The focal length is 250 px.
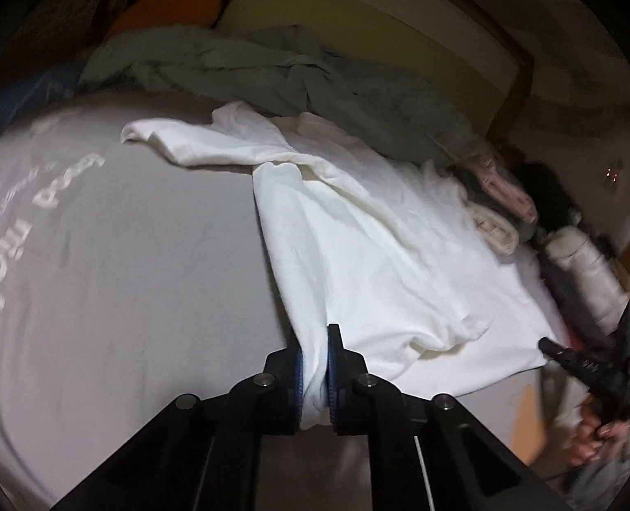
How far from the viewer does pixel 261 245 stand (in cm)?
17.5

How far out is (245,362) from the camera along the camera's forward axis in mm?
113

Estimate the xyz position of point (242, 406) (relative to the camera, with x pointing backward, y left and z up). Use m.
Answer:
(-0.061, 0.021, -0.043)

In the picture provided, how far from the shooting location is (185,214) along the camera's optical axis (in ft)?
0.540

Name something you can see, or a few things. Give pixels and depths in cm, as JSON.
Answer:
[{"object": "rumpled grey-green blanket", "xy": [271, 75], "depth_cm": 55.5}, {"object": "white T-shirt", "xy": [386, 255], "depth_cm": 20.2}]

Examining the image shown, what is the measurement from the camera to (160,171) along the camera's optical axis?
0.614 feet

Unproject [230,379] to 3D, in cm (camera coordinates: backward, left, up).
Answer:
(-10.3, 4.0, -5.8)

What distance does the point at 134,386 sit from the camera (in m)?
0.078

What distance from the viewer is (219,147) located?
0.705 feet

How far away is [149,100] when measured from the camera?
0.327m

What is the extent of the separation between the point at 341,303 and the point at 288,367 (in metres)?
0.071

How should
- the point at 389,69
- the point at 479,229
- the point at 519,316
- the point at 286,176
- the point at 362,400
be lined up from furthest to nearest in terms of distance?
1. the point at 389,69
2. the point at 479,229
3. the point at 519,316
4. the point at 286,176
5. the point at 362,400

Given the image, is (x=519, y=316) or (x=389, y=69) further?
(x=389, y=69)

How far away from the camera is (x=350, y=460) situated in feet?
0.302

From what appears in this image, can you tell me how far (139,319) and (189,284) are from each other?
1.42 inches

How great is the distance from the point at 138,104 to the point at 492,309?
618 millimetres

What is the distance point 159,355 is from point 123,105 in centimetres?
43.3

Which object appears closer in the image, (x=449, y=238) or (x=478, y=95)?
(x=449, y=238)
